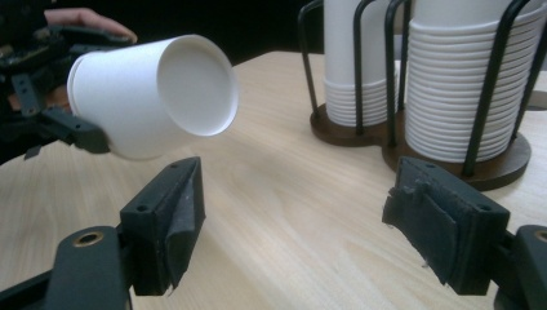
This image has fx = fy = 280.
### Tell me the distance from the viewpoint to pixel (525, 88). Use a full sentence.
The estimated depth of pixel (525, 88) from the camera is 20.0 cm.

### What's farther from the viewpoint: pixel (412, 80) or pixel (183, 189)? Use a full sentence.
Comparing how far pixel (412, 80) and pixel (183, 189) are from the camera, the farther is pixel (412, 80).

### Camera distance of pixel (463, 216)? Use a full sentence.
The distance from the camera to pixel (463, 216) comes out to 6.7 cm.

### Between pixel (463, 216) and pixel (263, 25), what's the distance? Use a full sentence.
From pixel (463, 216) to pixel (263, 25) it is 122.3 cm.

### What is the distance between pixel (412, 80) and pixel (427, 240), measured point to point? Use a full sentence.
The actual distance between pixel (412, 80) and pixel (427, 240) is close to 16.8 cm.

